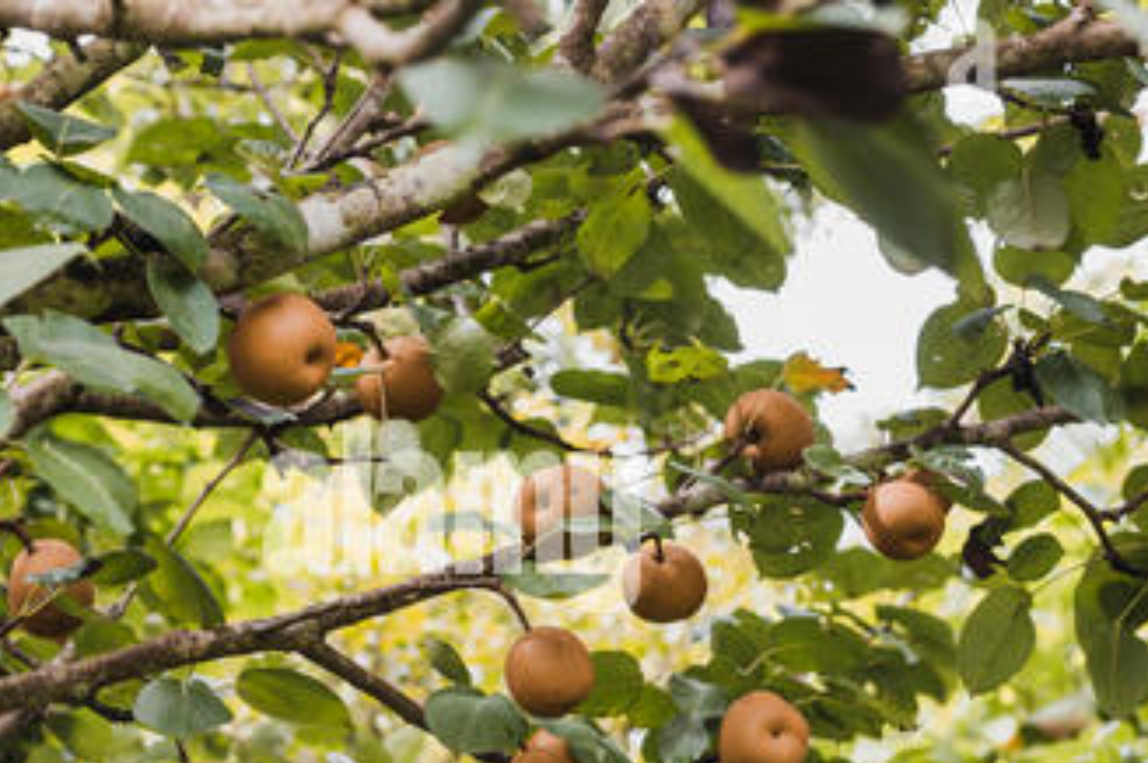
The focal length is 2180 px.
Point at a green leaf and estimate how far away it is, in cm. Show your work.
Location: (498, 99)
Edges: (404, 89), (600, 106)
Apparent span = sqrt((600 - 404)^2 + (106 - 89)^2) = 197 px
Real span: about 8.1 cm
Depth = focal length * real span / apparent span = 2180 * 8.1 / 197 = 89.6 cm
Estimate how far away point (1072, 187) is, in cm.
155.0
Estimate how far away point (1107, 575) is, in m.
1.697
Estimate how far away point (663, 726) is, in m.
1.633
